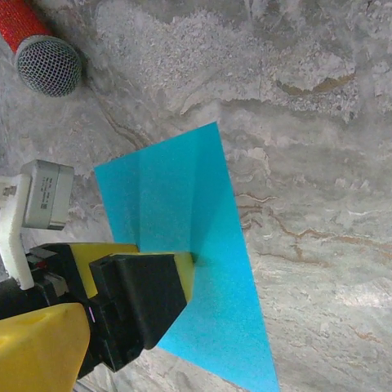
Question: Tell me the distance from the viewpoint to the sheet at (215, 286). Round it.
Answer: Around 9 in.

